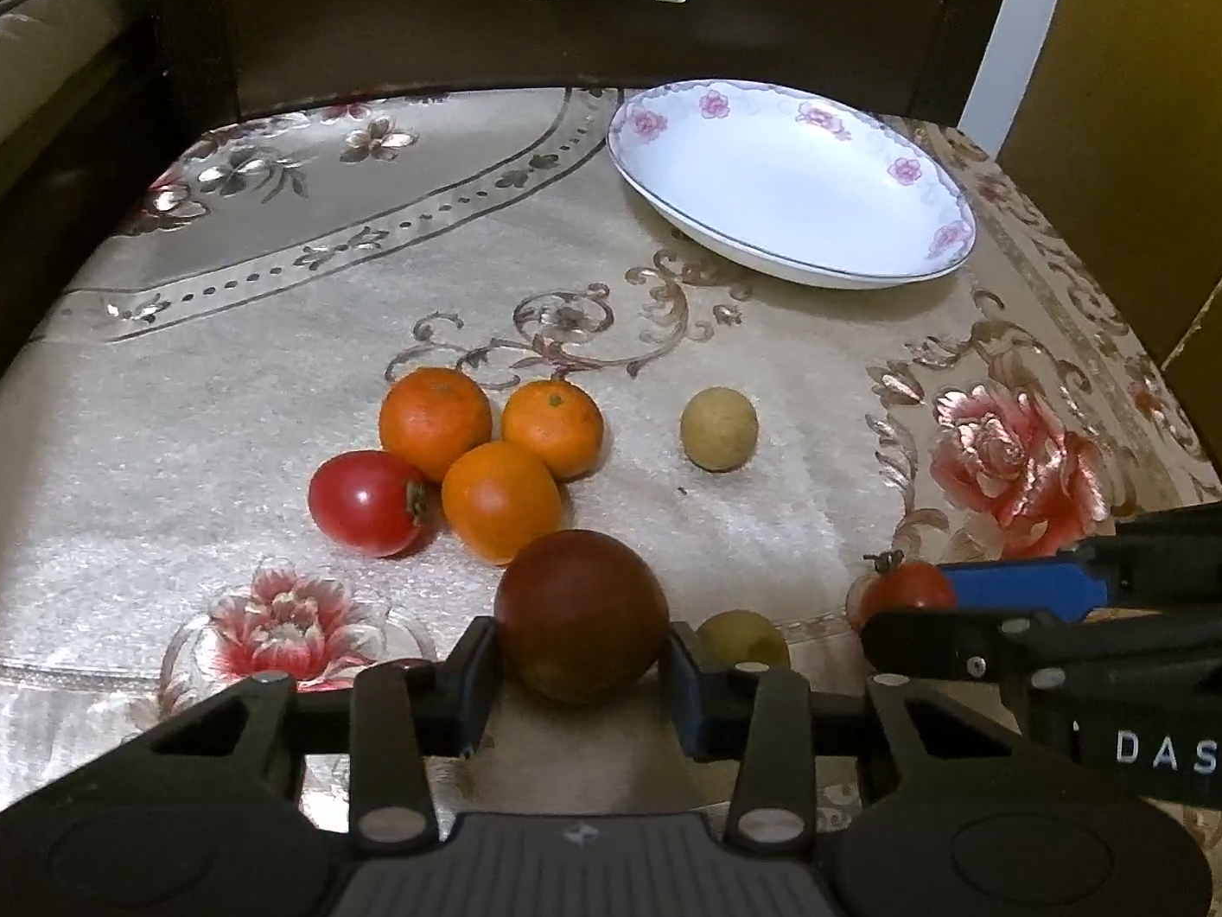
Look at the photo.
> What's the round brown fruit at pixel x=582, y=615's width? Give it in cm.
3.6 cm
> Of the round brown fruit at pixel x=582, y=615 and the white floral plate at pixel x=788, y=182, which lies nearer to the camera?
The round brown fruit
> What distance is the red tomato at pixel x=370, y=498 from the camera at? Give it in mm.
164 mm
